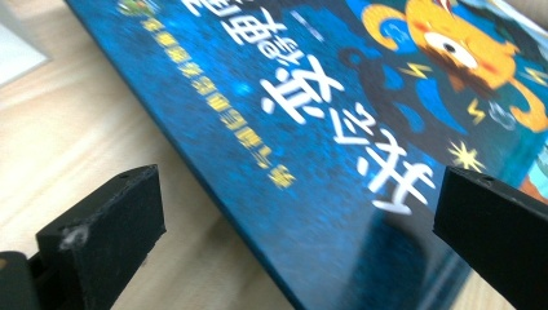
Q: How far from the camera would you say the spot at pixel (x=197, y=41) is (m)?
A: Its depth is about 0.111 m.
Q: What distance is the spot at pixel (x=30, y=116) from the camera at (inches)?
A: The depth is 5.0 in.
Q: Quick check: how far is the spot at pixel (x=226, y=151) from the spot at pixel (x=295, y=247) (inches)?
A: That's roughly 1.4 in.
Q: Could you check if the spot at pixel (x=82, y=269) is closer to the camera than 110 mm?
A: Yes
